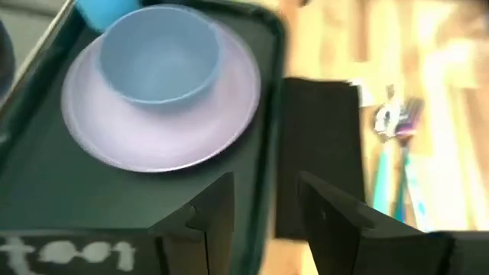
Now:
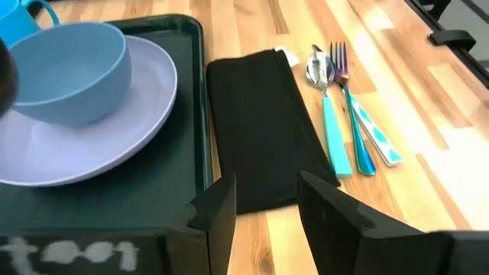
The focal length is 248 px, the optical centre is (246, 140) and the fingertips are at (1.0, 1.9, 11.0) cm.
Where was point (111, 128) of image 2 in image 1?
[187, 125]
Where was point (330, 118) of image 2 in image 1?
[382, 174]
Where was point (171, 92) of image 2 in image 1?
[248, 104]
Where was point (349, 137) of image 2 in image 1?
[394, 197]
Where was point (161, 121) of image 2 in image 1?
[232, 140]
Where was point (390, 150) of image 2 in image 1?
[426, 223]
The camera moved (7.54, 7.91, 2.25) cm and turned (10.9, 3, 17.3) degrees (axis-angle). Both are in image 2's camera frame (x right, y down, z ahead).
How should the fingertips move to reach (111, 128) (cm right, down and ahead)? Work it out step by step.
Same point in image 1: (187, 125)
Lens distortion: small
Without the rotation = (187, 125) rotated by (-10.9, -3, -17.3) degrees = (178, 193)
Shift in x = 178 - 111 = 67 px
Pixels from centre = 178 - 246 = -68 px
Depth = (focal length * move right - pixels from centre * move ahead) / shift = (248 * 7.54 - (-68) * 2.25) / 67 = (1869.92 - (-153)) / 67 = 2022.92 / 67 = 30.2 cm
Right of the camera = (x - centre x) * depth / focal length = (111 - 246) * 30.2 / 248 = -16.4 cm
Down from the camera = (y - centre y) * depth / focal length = (128 - 140) * 30.2 / 248 = -1.5 cm
From the fingertips = (right, down, depth) - fingertips = (-16.4, -1.5, 30.2) - (1.0, 1.9, 11.0) = (-17.4, -3.4, 19.2) cm
Between the fingers? no
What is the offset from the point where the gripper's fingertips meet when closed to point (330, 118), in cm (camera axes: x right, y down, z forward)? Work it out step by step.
Same point in image 1: (382, 174)
Lens distortion: small
Without the rotation = (382, 174) rotated by (-10.9, -3, -17.3) degrees = (380, 180)
Shift in y = 180 - 118 = 62 px
Pixels from centre = 180 - 140 = 40 px
Depth = (focal length * move down - pixels from centre * move ahead) / shift = (248 * 7.91 - 40 * 2.25) / 62 = (1961.68 - 90) / 62 = 1871.68 / 62 = 30.2 cm
Right of the camera = (x - centre x) * depth / focal length = (330 - 246) * 30.2 / 248 = 10.2 cm
Down from the camera = (y - centre y) * depth / focal length = (118 - 140) * 30.2 / 248 = -2.7 cm
From the fingertips = (right, down, depth) - fingertips = (10.2, -2.7, 30.2) - (1.0, 1.9, 11.0) = (9.2, -4.6, 19.2) cm
Between the fingers? no
